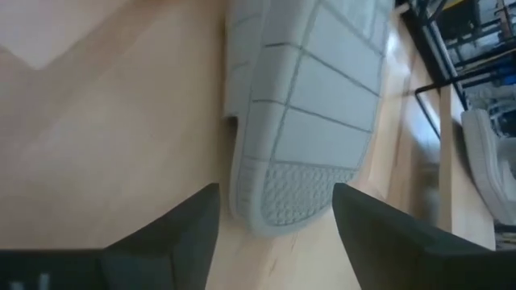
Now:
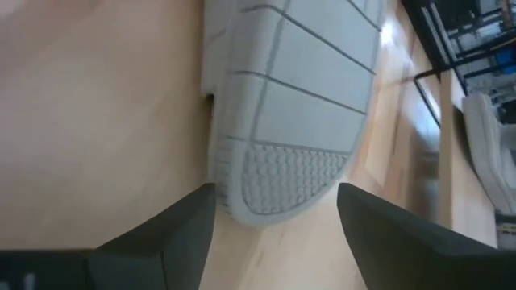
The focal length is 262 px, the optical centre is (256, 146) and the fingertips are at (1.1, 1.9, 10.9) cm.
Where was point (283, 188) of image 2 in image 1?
[296, 202]
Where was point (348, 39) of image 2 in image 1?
[356, 67]
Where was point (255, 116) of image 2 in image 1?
[276, 139]
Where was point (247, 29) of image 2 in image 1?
[270, 62]
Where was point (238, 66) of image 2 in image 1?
[261, 94]
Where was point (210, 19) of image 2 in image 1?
[233, 52]
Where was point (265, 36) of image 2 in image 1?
[286, 69]
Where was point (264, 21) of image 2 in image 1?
[285, 56]
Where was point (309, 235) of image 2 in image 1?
[316, 244]
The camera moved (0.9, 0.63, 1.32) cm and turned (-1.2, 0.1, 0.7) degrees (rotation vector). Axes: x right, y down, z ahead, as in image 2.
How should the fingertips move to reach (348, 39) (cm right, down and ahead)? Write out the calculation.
Same point in image 1: (356, 67)
Lens distortion: small
Without the rotation = (356, 67) rotated by (1.2, -0.1, -0.7) degrees = (355, 60)
Shift in y = 60 − 39 = 21 px
Pixels from centre = 60 − 146 = -86 px
Depth = (focal length × move down − pixels from centre × move ahead) ÷ shift = (262 × 0.63 − (-86) × 1.32) ÷ 21 = (165.06 − (-113.52)) ÷ 21 = 278.58 ÷ 21 = 13.3 cm
Right of the camera = (x − centre x) × depth ÷ focal length = (348 − 256) × 13.3 ÷ 262 = 4.7 cm
Down from the camera = (y − centre y) × depth ÷ focal length = (39 − 146) × 13.3 ÷ 262 = -5.4 cm
From the fingertips = (right, down, depth) − fingertips = (4.7, -5.4, 13.3) − (1.1, 1.9, 10.9) = (3.6, -7.3, 2.4) cm
Between the fingers? no
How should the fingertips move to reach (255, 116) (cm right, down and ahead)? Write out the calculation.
Same point in image 1: (276, 139)
Lens distortion: small
Without the rotation = (276, 139) rotated by (1.2, -0.1, -0.7) degrees = (275, 133)
Shift in x = 275 − 255 = 20 px
Pixels from centre = 275 − 256 = 19 px
Depth = (focal length × move right − pixels from centre × move ahead) ÷ shift = (262 × 0.9 − 19 × 1.32) ÷ 20 = (235.8 − 25.08) ÷ 20 = 210.72 ÷ 20 = 10.5 cm
Right of the camera = (x − centre x) × depth ÷ focal length = (255 − 256) × 10.5 ÷ 262 = 0.0 cm
Down from the camera = (y − centre y) × depth ÷ focal length = (116 − 146) × 10.5 ÷ 262 = -1.2 cm
From the fingertips = (right, down, depth) − fingertips = (0.0, -1.2, 10.5) − (1.1, 1.9, 10.9) = (-1.1, -3.1, -0.4) cm
Between the fingers? no
